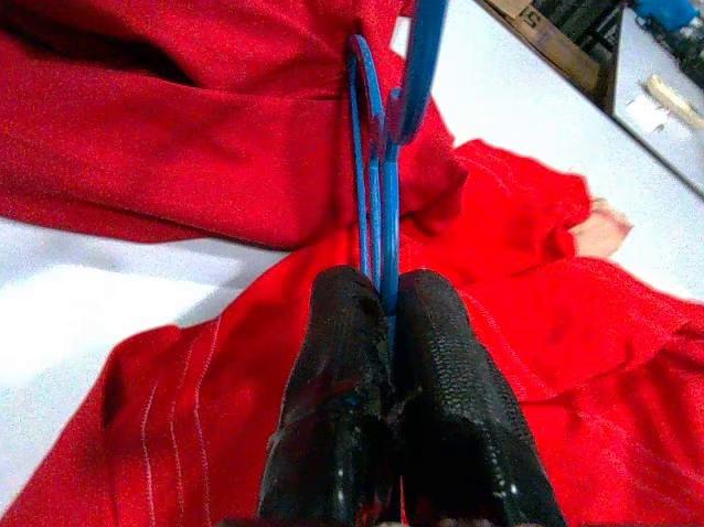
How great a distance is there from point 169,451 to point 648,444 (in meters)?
0.199

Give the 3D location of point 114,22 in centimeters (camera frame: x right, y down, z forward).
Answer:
(-8.5, -8.7, 15.8)

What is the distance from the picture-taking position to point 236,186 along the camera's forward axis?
0.622ft

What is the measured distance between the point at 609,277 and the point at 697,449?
85 mm

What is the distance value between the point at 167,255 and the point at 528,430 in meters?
0.160

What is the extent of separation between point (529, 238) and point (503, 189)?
0.040 m

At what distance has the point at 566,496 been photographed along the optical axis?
17.8 centimetres

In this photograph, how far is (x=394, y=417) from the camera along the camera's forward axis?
6.3 cm

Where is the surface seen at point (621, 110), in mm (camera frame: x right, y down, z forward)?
(389, -221, 640)

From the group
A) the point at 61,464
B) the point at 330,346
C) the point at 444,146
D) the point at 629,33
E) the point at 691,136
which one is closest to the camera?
the point at 330,346

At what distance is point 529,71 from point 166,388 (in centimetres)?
56.0

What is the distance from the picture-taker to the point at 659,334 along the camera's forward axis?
213mm

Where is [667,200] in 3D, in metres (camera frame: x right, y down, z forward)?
(0.378, -0.076, 0.534)

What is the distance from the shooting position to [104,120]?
167mm

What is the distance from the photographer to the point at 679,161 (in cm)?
64.0

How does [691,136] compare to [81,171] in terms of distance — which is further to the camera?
[691,136]

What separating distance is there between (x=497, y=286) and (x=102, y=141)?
175 mm

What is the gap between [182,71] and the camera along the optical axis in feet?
0.593

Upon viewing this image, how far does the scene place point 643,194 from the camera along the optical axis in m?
0.503

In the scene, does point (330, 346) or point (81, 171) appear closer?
point (330, 346)

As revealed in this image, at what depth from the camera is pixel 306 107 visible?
0.683 ft

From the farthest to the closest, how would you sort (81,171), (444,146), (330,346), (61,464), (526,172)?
(526,172) → (444,146) → (81,171) → (61,464) → (330,346)

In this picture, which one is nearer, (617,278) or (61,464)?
(61,464)
